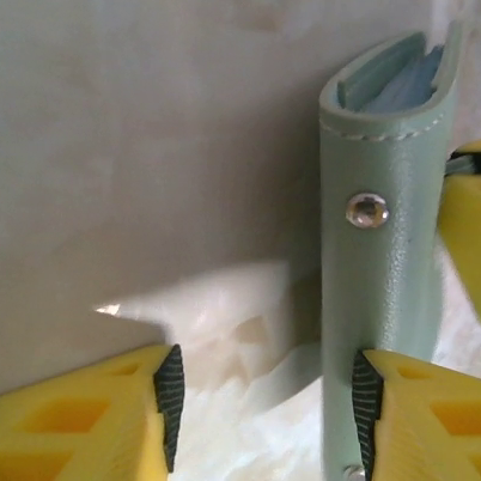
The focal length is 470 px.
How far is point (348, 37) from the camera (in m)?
0.11
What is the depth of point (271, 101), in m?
0.09
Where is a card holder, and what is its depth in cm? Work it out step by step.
Pixel: (388, 254)
Edges: (321, 245), (434, 254)
Span in the image = sqrt((434 - 321)^2 + (254 - 245)^2) = 113 px
Actual span ≈ 2.2 cm
Depth = focal length * actual span / span in the image = 470 * 2.2 / 113 = 9.2 cm
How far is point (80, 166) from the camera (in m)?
0.07
